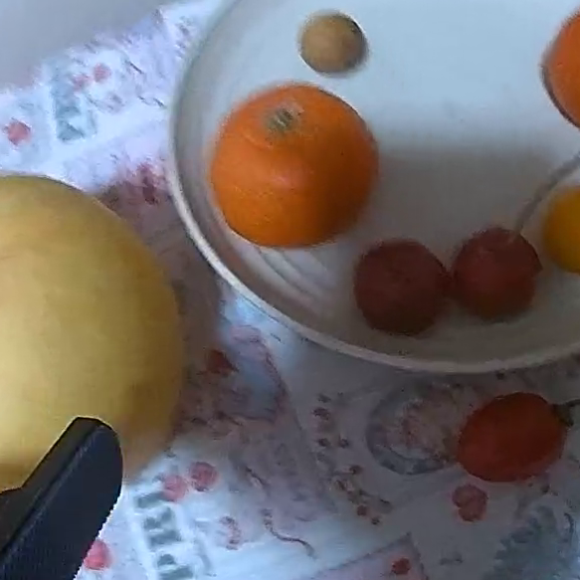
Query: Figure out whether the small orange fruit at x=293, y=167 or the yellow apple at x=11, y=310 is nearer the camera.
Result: The yellow apple.
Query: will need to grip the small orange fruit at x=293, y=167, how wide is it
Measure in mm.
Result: 48 mm.
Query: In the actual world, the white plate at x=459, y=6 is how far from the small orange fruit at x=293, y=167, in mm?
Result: 120 mm.
